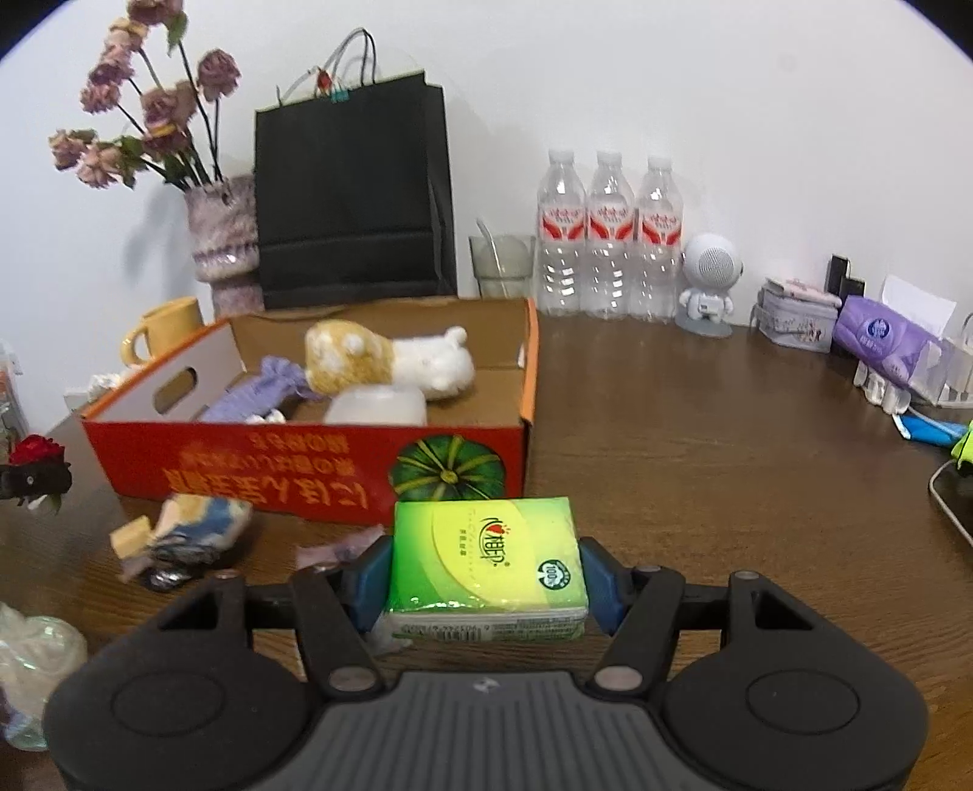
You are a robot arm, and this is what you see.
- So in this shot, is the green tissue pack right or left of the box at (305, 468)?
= right
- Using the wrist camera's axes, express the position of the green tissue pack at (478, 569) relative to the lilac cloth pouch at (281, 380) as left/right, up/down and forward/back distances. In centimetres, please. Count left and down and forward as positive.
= [-17.8, 8.5, -24.6]
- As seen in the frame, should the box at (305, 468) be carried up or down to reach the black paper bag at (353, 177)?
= up
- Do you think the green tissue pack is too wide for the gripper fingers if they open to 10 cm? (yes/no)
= no
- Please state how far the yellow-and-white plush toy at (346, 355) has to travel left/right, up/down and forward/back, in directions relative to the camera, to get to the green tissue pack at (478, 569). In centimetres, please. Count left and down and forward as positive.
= [-9.8, 9.3, -18.8]
